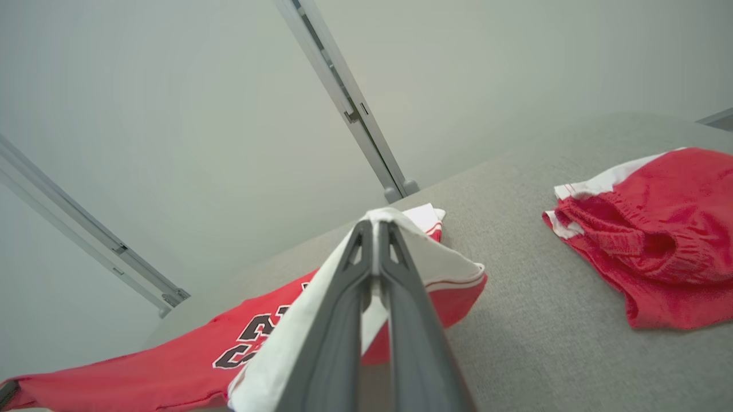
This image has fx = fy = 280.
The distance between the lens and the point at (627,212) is 8.9 in.
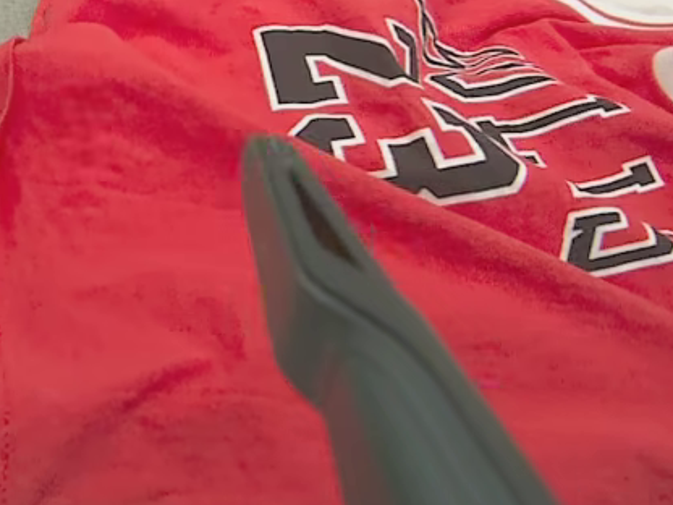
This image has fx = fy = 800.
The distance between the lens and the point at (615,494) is 10.1 in.
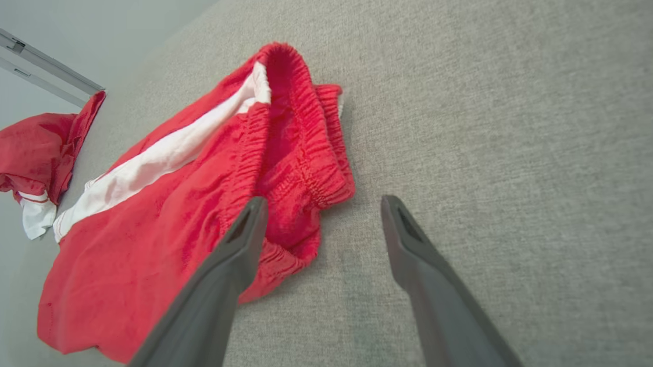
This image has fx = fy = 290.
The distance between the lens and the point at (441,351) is 2.4 in.
